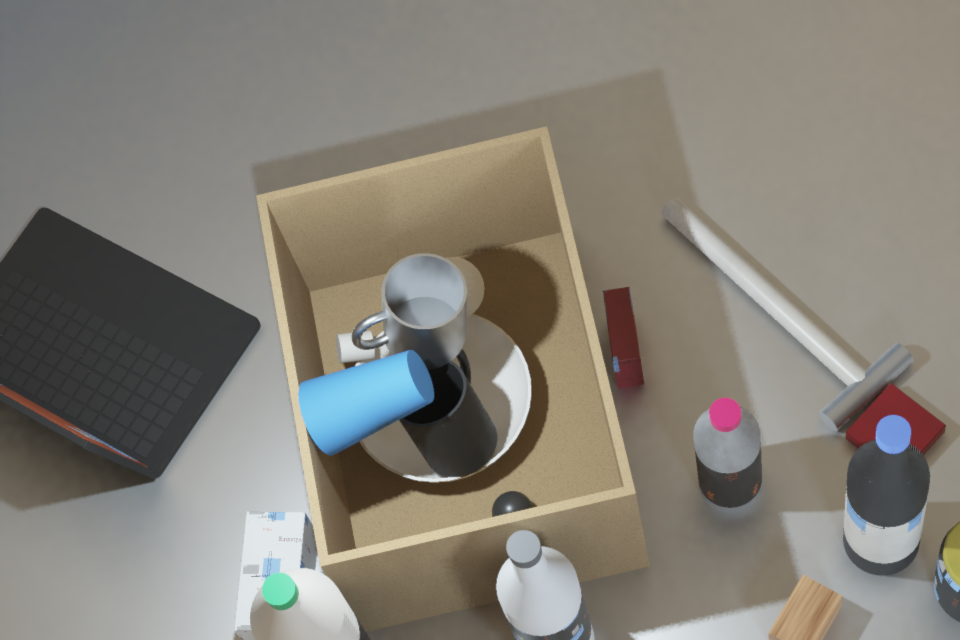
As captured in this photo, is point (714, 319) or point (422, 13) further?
point (422, 13)

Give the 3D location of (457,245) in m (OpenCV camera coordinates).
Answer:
(-0.024, -0.080, 2.356)

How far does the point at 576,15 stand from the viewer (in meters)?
2.490

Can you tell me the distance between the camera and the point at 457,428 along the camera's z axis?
215.4cm

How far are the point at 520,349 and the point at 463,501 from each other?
0.179 meters

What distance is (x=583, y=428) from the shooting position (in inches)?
89.72

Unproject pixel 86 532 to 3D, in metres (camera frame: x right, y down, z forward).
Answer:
(-0.416, 0.225, 2.307)

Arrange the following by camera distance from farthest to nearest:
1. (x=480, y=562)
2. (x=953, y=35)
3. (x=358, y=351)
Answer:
(x=953, y=35), (x=358, y=351), (x=480, y=562)

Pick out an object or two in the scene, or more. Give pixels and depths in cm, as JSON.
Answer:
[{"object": "cylinder", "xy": [351, 352], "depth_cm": 226.1}, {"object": "mug", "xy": [420, 310], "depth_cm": 219.1}]

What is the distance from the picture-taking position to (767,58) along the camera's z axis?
2.434 meters

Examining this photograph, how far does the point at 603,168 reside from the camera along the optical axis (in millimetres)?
2405

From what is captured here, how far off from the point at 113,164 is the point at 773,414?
80.5 centimetres

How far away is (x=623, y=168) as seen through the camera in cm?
240.1

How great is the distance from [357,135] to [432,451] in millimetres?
450

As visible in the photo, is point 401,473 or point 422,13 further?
point 422,13

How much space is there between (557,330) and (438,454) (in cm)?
22.7

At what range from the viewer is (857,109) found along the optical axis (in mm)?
2393

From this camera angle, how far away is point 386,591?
212.3 centimetres
